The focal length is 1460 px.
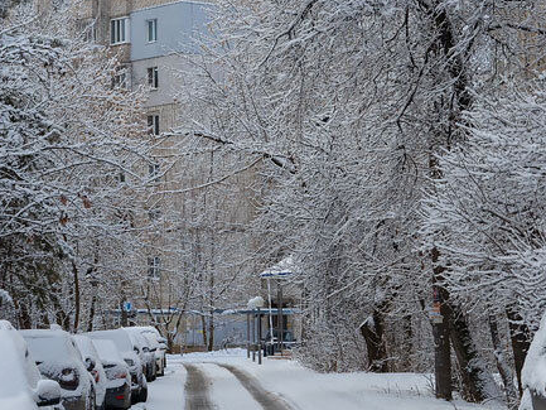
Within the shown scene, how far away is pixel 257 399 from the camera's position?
31.9m

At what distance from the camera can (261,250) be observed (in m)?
41.9

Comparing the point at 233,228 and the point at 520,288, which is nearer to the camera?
the point at 520,288

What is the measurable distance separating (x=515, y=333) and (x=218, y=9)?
22374 mm

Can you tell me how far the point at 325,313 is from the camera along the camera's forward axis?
113 feet

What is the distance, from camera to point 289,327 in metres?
75.0

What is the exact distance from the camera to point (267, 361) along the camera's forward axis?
6231 centimetres

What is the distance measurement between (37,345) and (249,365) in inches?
1494

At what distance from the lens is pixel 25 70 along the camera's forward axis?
71.8 ft

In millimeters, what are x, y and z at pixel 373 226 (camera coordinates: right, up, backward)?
(1770, -373, -25803)

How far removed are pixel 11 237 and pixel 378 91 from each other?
20.6ft

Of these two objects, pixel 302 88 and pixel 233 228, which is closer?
pixel 302 88

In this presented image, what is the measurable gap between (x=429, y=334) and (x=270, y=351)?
29.7 meters

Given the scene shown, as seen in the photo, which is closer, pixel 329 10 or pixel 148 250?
pixel 329 10

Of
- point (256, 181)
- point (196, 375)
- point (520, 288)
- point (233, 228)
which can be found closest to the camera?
point (520, 288)

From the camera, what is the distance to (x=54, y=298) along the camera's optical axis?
29.8m

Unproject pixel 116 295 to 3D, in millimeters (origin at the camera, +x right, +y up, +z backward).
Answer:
(-6851, -3969, -64185)

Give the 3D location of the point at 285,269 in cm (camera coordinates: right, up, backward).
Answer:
(32, -166, -3803)

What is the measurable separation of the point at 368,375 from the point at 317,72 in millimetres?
18630

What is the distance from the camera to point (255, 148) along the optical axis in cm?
3522

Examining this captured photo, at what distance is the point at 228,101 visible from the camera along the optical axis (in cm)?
3854

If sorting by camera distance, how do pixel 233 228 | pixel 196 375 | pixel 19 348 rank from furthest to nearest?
1. pixel 233 228
2. pixel 196 375
3. pixel 19 348

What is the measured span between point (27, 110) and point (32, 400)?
1050 centimetres
